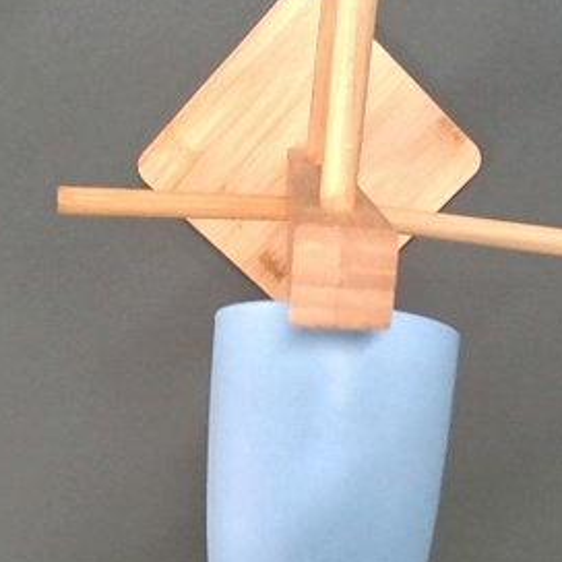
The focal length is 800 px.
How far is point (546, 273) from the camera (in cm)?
54.1
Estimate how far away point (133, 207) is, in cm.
27.2
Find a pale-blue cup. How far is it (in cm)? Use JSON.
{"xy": [327, 418], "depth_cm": 21.3}
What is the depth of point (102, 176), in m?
0.52
